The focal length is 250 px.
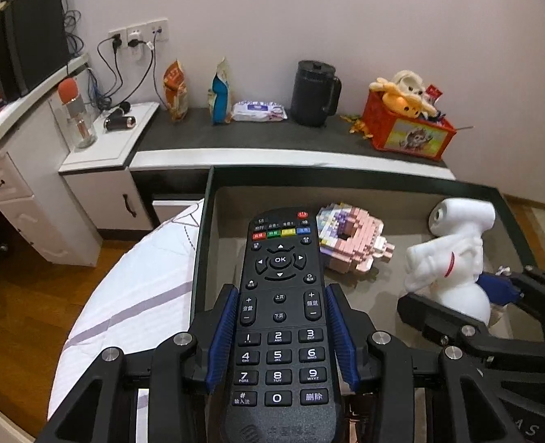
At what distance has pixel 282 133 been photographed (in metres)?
0.827

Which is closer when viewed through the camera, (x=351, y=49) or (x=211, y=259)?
(x=211, y=259)

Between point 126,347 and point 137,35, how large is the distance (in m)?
0.974

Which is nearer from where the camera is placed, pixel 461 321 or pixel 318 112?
pixel 461 321

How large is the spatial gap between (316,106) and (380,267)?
74.9 centimetres

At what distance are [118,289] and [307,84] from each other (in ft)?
2.627

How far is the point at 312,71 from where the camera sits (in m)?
0.703

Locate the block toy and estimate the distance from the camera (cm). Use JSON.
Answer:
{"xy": [352, 241], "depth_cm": 16.5}

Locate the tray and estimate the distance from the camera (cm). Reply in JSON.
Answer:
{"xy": [366, 173], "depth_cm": 17.3}

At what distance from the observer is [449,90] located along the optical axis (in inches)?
31.88

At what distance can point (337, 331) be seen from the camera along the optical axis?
0.289 ft

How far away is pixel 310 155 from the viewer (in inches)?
30.15

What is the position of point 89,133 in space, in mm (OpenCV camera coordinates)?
(-642, -312, 667)

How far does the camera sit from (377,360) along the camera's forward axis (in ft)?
0.219

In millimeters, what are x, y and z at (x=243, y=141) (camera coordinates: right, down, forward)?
(-93, -258, 780)

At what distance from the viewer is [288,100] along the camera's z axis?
0.910 m

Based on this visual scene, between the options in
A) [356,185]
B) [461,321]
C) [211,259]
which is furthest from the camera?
[356,185]

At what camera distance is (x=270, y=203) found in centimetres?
18.3

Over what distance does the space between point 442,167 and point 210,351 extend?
1062 mm

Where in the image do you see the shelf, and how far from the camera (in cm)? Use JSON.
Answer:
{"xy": [285, 133], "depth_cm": 82.9}
